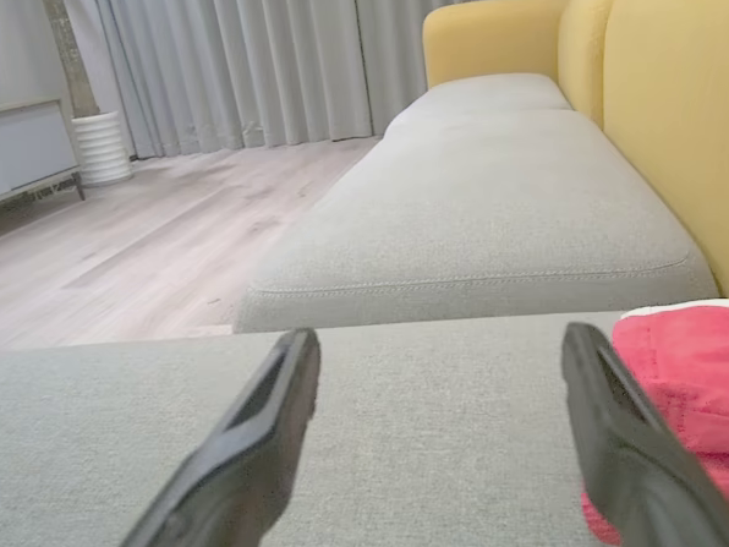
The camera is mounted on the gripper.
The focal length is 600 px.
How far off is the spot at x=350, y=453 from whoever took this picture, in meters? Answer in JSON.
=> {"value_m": 0.321}
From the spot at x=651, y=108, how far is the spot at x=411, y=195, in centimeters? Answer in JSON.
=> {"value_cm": 46.9}
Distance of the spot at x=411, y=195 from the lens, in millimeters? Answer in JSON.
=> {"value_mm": 878}
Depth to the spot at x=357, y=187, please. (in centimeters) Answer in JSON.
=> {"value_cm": 101.2}
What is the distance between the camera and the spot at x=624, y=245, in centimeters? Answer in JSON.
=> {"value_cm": 64.9}
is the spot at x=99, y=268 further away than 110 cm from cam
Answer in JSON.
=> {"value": true}
